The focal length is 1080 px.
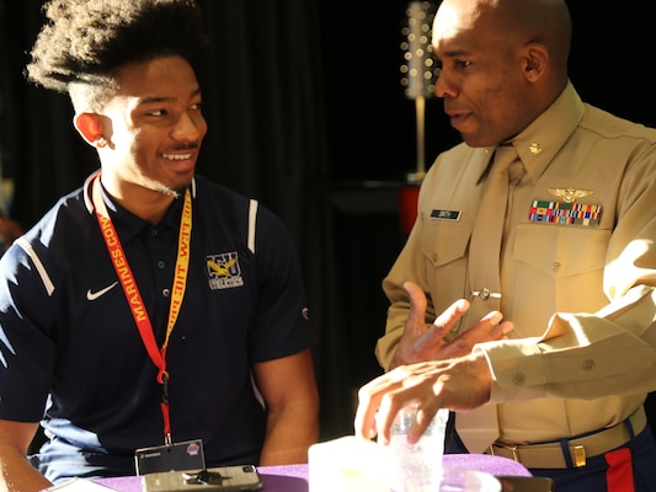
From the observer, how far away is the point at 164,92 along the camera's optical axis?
211 centimetres

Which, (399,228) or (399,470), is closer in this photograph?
(399,470)

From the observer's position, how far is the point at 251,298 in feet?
7.17

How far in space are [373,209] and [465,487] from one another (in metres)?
2.90

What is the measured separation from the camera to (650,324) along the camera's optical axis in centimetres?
168

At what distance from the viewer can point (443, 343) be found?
1.89 metres

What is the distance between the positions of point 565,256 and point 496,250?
5.4 inches

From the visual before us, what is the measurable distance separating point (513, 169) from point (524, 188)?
5 cm

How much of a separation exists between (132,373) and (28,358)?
203 millimetres

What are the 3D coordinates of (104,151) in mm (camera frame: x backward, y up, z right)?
(-2178, 192, -456)

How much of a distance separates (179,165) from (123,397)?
1.53 ft

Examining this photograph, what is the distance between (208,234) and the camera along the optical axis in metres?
2.19

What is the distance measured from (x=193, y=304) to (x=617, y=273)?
2.66 ft

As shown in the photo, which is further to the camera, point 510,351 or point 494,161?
point 494,161

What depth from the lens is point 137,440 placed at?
2079 millimetres

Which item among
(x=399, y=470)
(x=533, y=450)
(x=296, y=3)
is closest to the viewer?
(x=399, y=470)

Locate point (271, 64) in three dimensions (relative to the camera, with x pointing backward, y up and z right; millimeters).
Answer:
(-4069, 688, -215)

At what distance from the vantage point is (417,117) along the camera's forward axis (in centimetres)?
424

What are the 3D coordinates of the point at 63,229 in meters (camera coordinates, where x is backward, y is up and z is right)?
(-2.11, 0.03, -0.52)

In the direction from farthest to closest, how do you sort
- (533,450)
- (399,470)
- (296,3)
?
(296,3) > (533,450) > (399,470)

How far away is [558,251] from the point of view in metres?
1.92

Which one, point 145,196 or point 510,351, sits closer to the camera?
point 510,351

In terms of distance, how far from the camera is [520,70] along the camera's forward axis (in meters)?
1.95
